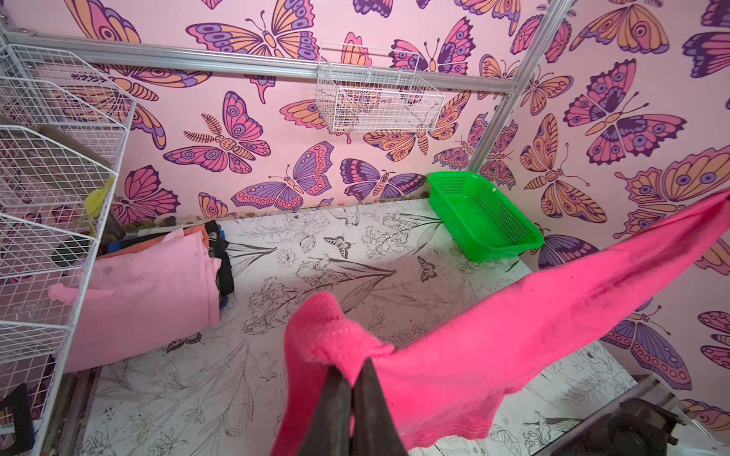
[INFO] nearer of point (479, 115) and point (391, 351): point (391, 351)
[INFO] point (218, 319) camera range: 20.4 inches
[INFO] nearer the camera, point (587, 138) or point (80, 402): point (80, 402)
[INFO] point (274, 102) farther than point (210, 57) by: 4.6 inches
